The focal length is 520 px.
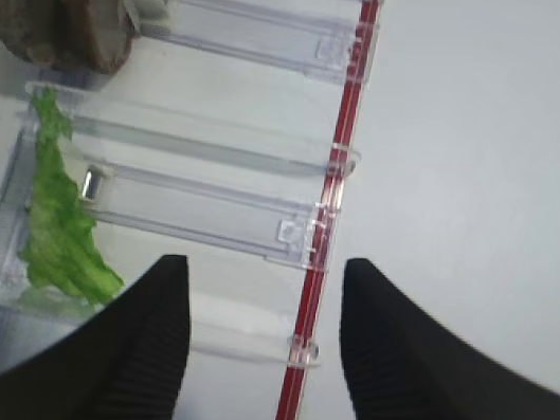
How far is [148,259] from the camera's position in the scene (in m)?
0.295

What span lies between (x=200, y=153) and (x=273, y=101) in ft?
0.179

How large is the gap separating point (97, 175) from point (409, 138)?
0.185 meters

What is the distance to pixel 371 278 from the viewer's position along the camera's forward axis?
0.107 m

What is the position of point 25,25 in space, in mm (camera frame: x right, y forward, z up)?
(-118, 235, 85)

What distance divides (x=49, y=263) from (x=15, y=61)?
136 millimetres

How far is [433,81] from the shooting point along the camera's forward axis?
316 millimetres

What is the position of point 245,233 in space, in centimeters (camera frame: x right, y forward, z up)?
(-2.0, 29.9, -1.3)

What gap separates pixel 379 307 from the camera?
9.4 centimetres

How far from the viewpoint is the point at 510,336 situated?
302mm

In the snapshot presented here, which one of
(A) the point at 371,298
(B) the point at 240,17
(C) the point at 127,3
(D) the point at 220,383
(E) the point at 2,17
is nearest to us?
(A) the point at 371,298

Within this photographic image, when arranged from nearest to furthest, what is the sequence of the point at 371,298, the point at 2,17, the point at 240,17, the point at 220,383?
the point at 371,298, the point at 2,17, the point at 220,383, the point at 240,17

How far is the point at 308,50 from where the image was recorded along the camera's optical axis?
31.4cm

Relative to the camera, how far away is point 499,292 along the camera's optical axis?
0.304 m

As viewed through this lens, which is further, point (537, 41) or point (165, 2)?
point (537, 41)

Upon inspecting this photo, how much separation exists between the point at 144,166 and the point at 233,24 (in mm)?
103

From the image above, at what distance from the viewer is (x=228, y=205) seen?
11.82 inches

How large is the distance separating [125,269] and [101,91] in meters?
0.106

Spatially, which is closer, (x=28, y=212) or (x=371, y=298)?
(x=371, y=298)

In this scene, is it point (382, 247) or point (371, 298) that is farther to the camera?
point (382, 247)

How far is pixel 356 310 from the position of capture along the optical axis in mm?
107

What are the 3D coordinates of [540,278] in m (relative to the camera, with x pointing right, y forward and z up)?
(0.151, 0.307, -0.039)

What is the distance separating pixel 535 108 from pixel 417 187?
90 mm
